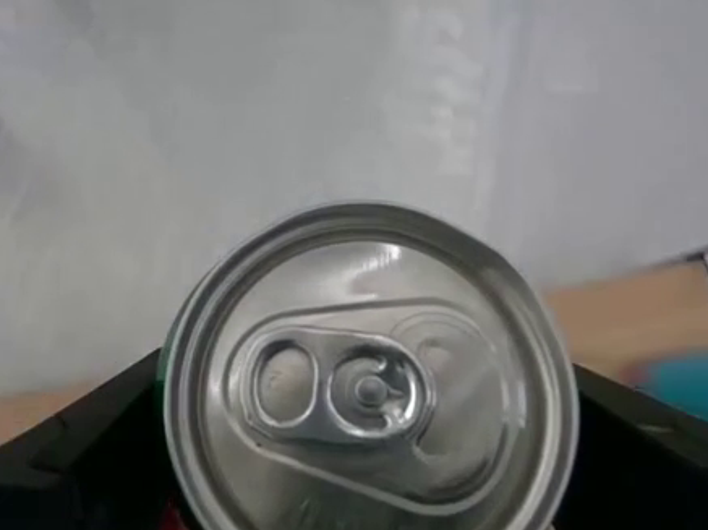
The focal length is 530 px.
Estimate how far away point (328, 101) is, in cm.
34.4
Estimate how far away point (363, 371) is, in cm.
8.0
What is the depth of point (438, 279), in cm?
8.5
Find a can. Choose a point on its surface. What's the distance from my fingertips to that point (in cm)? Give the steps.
Where the fingertips would meet: pixel (349, 381), depth ~ 10.9 cm
Can: pixel (371, 406), depth ~ 7.8 cm
Ahead = object depth - fingertip depth = 7.8 - 10.9 = -3.1 cm
Right of the fingertips ~ 0.0 cm
Down from the fingertips ~ -0.2 cm
Straight-line distance = sqrt(ahead**2 + right**2 + down**2) = sqrt((-3.1)**2 + 0.0**2 + (-0.2)**2) = 3.1 cm
